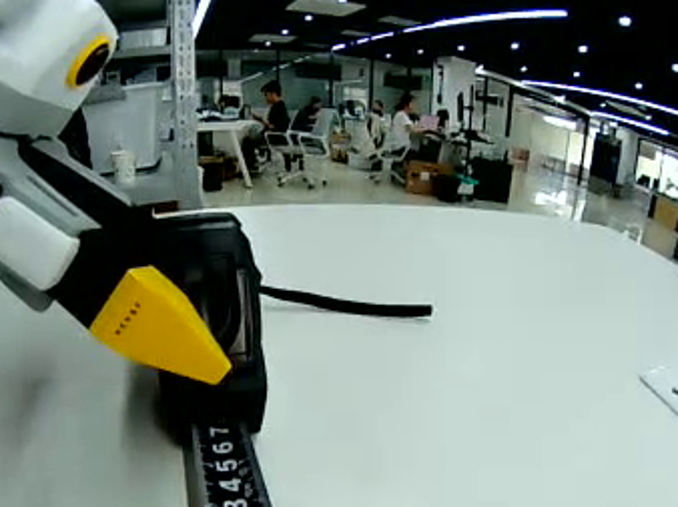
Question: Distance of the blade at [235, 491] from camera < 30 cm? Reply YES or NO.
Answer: YES

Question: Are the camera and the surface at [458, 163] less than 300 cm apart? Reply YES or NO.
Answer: NO

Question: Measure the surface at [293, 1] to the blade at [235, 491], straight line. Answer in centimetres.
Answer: 604.8 cm

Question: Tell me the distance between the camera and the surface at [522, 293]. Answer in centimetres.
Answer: 36.5 cm

